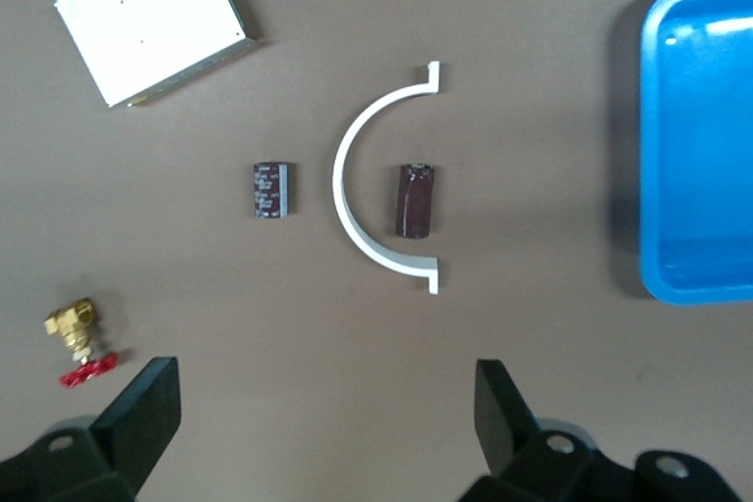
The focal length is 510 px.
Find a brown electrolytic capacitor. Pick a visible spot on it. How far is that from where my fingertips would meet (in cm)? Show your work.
Where the fingertips would meet: pixel (326, 386), depth ≈ 16.4 cm
Brown electrolytic capacitor: pixel (416, 177), depth ≈ 42.1 cm
Ahead = object depth - fingertip depth = 42.1 - 16.4 = 25.7 cm
Right of the fingertips ≈ 5.8 cm
Down from the fingertips ≈ -7.8 cm
Distance = √(ahead² + right² + down²) = √(25.7² + 5.8² + (-7.8)²) = 27.5 cm
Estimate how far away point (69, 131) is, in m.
0.456
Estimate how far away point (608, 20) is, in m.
0.414
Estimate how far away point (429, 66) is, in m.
0.426
